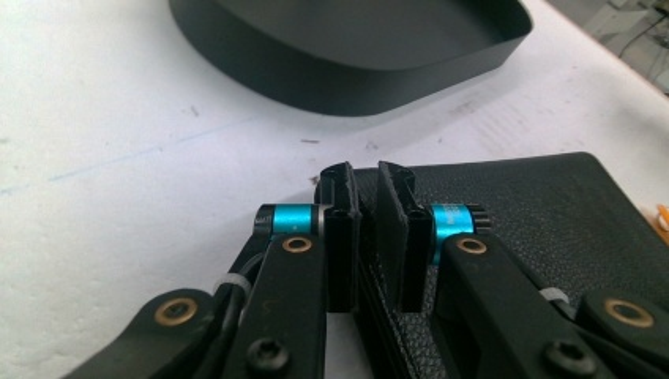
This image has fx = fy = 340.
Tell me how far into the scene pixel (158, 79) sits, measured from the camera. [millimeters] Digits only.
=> 142
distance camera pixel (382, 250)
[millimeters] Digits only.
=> 94
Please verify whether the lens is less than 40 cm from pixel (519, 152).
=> yep
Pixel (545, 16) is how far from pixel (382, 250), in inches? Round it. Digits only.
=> 18
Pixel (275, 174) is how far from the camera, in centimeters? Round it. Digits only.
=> 14
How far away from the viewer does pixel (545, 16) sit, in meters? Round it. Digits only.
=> 0.42
